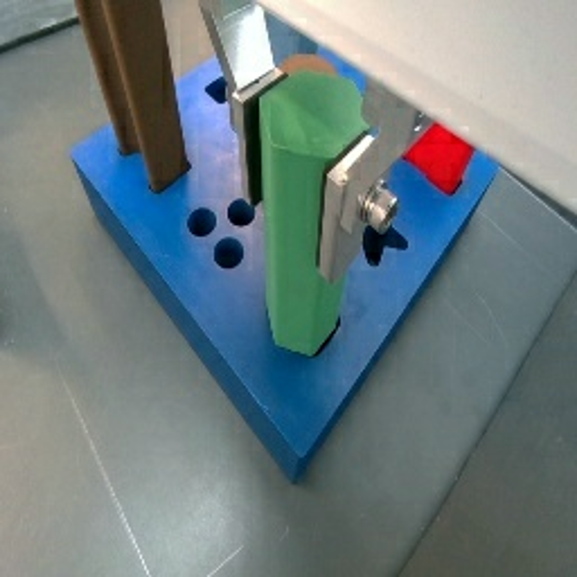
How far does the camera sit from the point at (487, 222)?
~30.9 centimeters.
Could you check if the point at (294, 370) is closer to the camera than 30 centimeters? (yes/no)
Yes.
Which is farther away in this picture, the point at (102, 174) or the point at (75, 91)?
The point at (75, 91).
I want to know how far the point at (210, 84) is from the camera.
~29.2 centimeters.
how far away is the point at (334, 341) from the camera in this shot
~19.8 centimeters.
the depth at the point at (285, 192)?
~12.8 centimeters.
